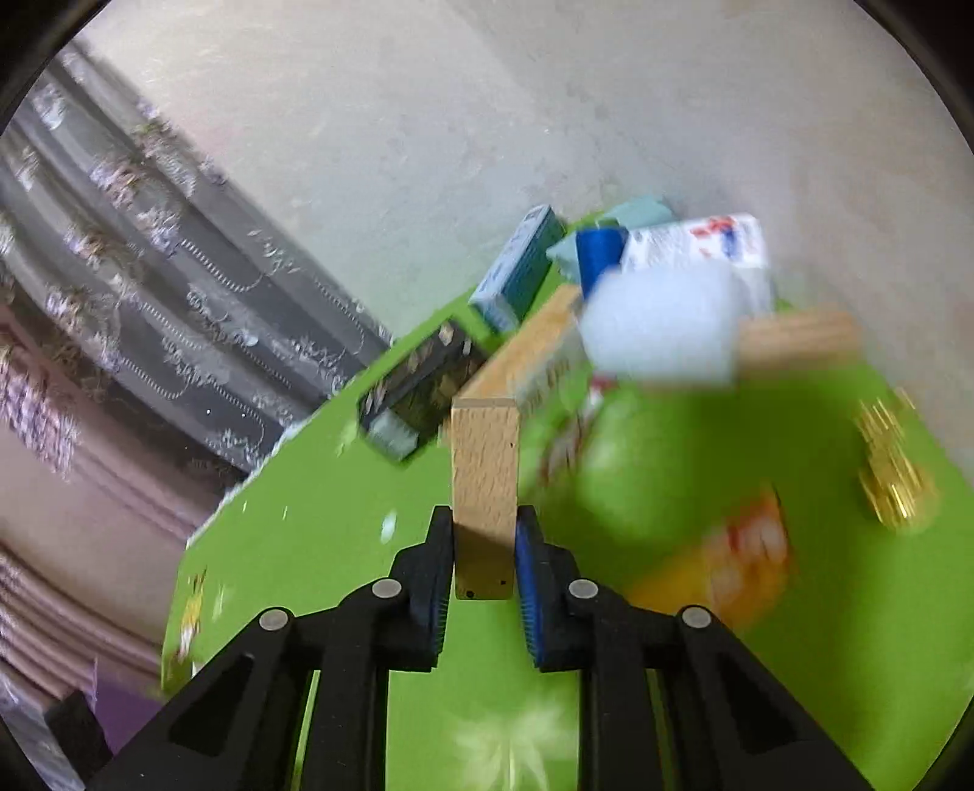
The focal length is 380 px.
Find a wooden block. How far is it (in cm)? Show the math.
Position in the image: (485, 424)
Endpoints: (452, 498), (516, 498)
Apparent span = 516 - 452 = 64 px
Physical span: about 1.8 cm
Depth = focal length * physical span / apparent span = 380 * 1.8 / 64 = 10.7 cm
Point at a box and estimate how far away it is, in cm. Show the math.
Position in the image: (403, 410)
Endpoints: (371, 441), (475, 344)
Apparent span = sqrt((475 - 371)^2 + (441 - 344)^2) = 142 px
Physical span: about 8.0 cm
Depth = focal length * physical span / apparent span = 380 * 8.0 / 142 = 21.4 cm
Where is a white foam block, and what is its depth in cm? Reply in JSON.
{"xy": [677, 341], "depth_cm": 12.2}
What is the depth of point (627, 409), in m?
0.161
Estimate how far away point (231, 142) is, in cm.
20.1
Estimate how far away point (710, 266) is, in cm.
12.2
